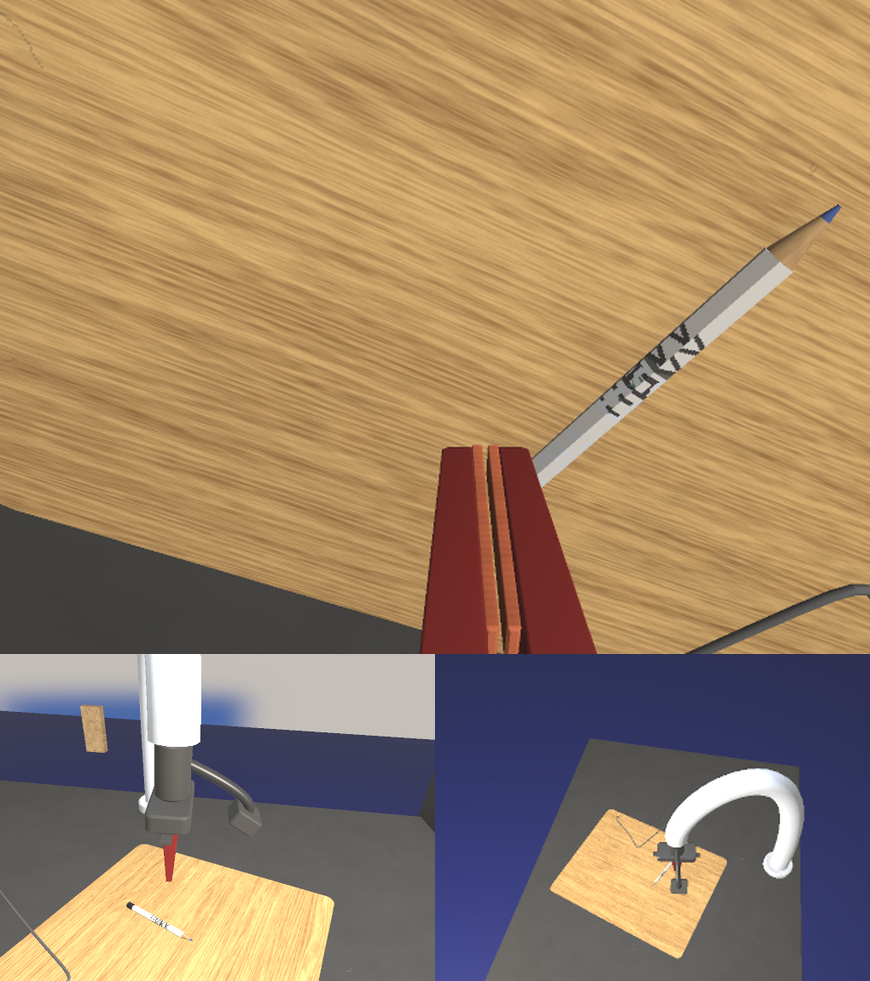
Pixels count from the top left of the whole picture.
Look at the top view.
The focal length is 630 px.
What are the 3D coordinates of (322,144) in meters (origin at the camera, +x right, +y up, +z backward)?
(-0.025, 0.040, -0.139)

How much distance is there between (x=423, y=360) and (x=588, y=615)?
0.132m

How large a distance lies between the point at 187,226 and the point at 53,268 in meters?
0.039

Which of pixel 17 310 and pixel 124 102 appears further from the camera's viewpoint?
pixel 17 310

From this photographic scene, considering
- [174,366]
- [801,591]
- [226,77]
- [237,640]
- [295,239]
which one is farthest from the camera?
[237,640]

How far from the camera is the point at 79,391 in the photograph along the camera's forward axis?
18.3 centimetres

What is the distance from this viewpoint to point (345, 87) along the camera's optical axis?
132 mm

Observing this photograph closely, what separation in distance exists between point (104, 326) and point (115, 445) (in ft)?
0.151

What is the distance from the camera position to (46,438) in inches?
7.67

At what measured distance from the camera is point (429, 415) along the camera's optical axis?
18.2 cm

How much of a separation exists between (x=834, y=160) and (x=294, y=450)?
0.159 m

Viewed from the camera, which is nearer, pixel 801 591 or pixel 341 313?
pixel 341 313

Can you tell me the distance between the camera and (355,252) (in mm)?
154

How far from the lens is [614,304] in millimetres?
159

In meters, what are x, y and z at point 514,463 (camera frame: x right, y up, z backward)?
(0.015, -0.026, -0.120)

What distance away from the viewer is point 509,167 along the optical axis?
140 mm

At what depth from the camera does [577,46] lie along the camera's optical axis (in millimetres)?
126

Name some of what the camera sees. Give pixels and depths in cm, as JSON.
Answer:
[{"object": "pencil", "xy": [682, 345], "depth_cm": 15.5}]
